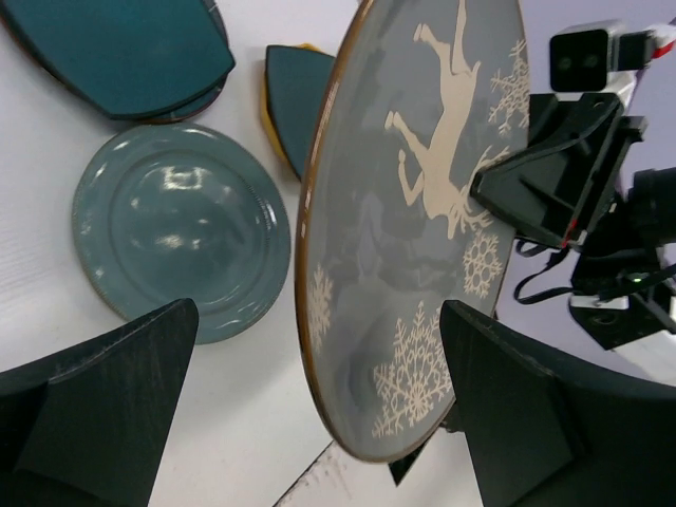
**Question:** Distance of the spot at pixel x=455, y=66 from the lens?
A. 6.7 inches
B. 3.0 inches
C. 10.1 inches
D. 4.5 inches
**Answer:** A

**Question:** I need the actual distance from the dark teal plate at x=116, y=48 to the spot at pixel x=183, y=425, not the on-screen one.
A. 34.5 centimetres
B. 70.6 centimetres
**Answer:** A

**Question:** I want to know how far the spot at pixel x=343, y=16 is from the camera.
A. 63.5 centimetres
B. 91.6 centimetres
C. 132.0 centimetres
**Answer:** A

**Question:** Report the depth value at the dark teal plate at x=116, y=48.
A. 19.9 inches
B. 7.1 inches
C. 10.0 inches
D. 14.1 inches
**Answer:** D

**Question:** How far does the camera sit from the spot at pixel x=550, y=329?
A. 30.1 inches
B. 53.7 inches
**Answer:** A

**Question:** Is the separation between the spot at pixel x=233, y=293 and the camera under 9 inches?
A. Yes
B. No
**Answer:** B

